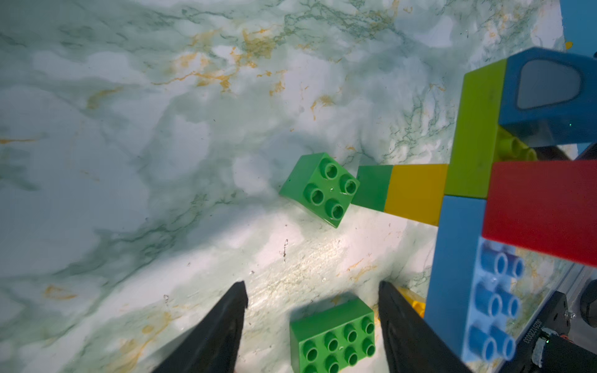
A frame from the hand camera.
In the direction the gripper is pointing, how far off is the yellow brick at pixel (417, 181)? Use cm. That'd be 4.2 cm.
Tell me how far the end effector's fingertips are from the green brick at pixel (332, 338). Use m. Around 0.076 m to the green brick at pixel (332, 338).
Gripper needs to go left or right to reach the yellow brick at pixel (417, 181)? The answer is right.
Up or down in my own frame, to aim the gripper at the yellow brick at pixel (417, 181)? To aim directly at the yellow brick at pixel (417, 181), the end effector must shift, in its own frame, up.
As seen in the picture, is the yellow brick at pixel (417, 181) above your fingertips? Yes.
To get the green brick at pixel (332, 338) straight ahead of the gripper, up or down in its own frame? In gripper coordinates, the vertical direction toward the green brick at pixel (332, 338) is down.
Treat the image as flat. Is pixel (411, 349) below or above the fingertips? In the image, pixel (411, 349) is below the fingertips.
